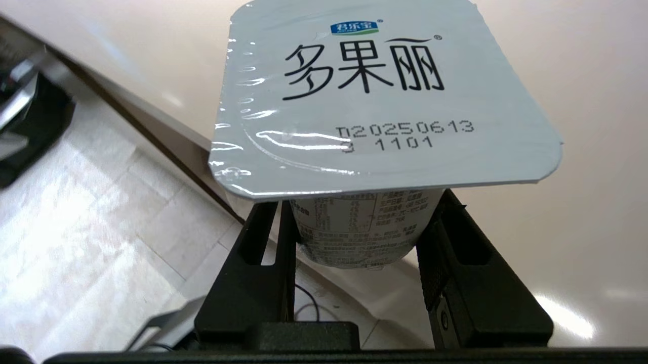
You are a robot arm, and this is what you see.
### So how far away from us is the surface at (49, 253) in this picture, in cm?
143.5 cm, roughly.

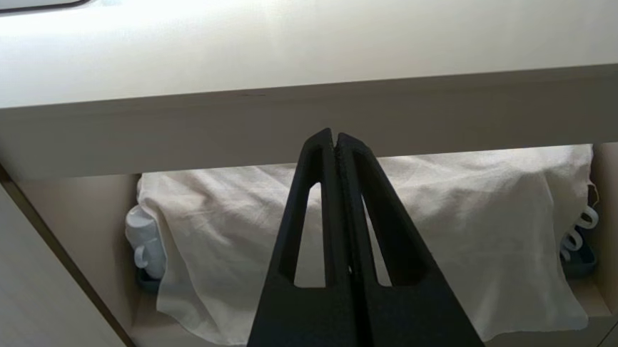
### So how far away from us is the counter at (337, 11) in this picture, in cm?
52.0 cm, roughly.

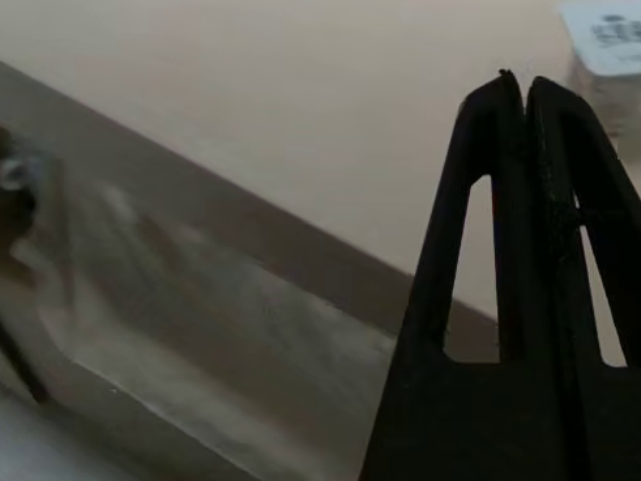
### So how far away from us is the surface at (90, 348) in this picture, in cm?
97.7 cm, roughly.

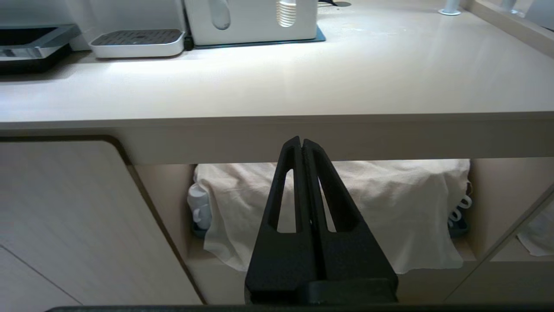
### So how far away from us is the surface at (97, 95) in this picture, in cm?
48.1 cm, roughly.

